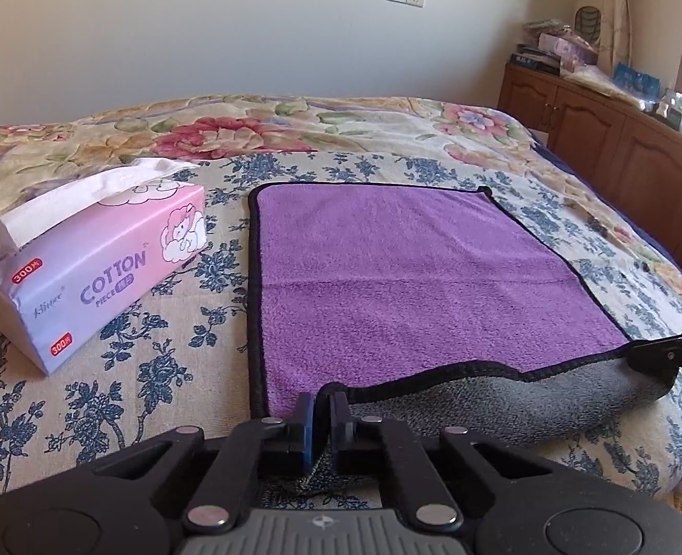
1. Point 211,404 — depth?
It's about 17.3 centimeters away.
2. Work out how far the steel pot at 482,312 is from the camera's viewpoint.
I don't see the steel pot anywhere in the frame.
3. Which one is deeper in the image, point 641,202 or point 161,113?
Point 641,202 sits farther back.
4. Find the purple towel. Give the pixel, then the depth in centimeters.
404,275, 27.7 centimeters
